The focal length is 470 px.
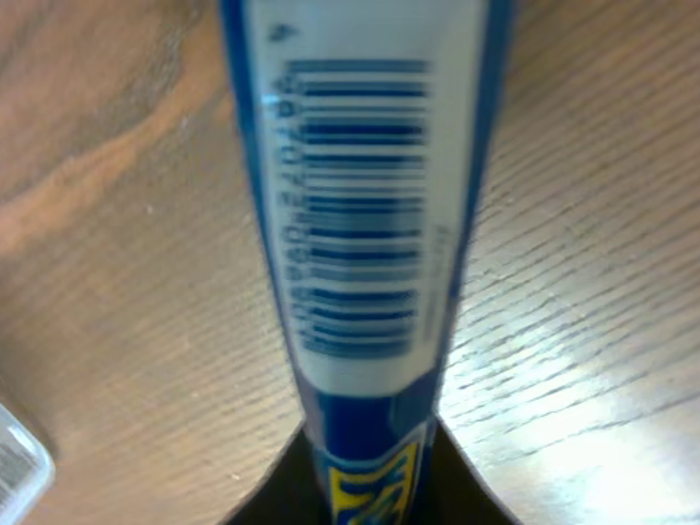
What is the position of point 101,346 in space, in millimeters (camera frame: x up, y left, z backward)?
(-33, 97, -189)

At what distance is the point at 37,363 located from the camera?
19.7 centimetres

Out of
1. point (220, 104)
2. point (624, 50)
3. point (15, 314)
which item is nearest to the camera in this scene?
point (624, 50)

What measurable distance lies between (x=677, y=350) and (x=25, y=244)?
0.23 m

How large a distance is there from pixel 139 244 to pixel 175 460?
0.10 m

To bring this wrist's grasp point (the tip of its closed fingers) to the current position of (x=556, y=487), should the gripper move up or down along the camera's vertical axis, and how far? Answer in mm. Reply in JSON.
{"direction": "down", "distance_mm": 58}

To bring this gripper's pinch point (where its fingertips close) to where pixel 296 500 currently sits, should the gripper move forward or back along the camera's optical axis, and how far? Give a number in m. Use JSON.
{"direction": "back", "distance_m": 0.037}

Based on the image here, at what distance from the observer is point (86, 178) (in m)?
0.16

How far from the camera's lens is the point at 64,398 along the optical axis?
20.3 cm

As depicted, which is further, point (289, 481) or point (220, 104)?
point (220, 104)

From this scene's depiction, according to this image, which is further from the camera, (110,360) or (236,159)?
(110,360)

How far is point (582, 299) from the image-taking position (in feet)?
0.51

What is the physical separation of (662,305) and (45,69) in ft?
0.69

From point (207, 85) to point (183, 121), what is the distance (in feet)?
0.05

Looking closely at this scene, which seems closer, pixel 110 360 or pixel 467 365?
pixel 467 365

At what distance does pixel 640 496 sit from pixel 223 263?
0.19 metres

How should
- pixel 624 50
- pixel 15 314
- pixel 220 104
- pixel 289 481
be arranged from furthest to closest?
1. pixel 15 314
2. pixel 220 104
3. pixel 624 50
4. pixel 289 481

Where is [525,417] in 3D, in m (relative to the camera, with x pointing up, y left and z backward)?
(-0.059, -0.067, -0.177)

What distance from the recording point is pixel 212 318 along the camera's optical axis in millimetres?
177

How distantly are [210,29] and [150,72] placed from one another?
23mm

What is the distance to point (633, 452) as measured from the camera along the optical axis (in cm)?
17.7

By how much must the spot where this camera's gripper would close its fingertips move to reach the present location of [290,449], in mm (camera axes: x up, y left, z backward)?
(7, 13, 24)

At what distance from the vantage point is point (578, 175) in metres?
0.14

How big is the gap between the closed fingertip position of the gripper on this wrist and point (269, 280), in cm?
8.4

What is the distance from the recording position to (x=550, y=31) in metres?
0.12

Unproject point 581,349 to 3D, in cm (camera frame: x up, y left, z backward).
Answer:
(-3.0, -8.1, -16.2)

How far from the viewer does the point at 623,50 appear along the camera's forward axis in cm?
12.4
